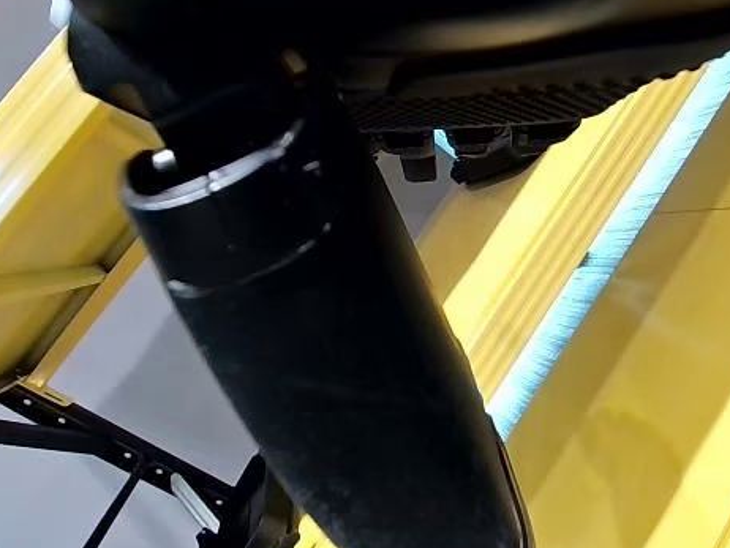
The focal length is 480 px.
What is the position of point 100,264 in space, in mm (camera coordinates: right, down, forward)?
(-364, -16, 708)

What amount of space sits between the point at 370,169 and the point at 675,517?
2.067 ft

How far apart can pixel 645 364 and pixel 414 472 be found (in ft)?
2.31

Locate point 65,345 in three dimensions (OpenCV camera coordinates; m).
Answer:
(-0.432, 0.101, 0.755)

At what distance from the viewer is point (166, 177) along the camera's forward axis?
0.07 m

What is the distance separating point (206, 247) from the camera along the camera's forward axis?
0.07 meters

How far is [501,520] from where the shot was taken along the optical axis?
0.345ft

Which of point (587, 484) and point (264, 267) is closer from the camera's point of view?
point (264, 267)

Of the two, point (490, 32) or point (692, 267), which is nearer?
point (490, 32)

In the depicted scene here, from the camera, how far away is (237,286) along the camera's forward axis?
0.07 meters

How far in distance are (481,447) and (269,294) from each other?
0.06 metres

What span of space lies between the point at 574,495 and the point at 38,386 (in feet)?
2.57

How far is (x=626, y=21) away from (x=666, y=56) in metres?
0.02

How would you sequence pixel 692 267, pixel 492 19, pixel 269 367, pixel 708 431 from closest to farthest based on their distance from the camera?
pixel 492 19 < pixel 269 367 < pixel 708 431 < pixel 692 267

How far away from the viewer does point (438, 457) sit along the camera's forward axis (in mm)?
96

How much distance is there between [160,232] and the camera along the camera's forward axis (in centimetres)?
7.2

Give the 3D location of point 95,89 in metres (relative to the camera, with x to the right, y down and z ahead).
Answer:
(-0.041, -0.029, 0.078)

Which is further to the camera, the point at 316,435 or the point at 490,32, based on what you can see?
the point at 316,435

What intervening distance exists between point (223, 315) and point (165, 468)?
0.87 metres

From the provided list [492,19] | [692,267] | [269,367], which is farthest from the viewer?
[692,267]

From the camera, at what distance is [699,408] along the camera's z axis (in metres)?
0.56

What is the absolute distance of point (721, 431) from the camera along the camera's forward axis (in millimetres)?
520

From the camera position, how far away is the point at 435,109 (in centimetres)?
7.3
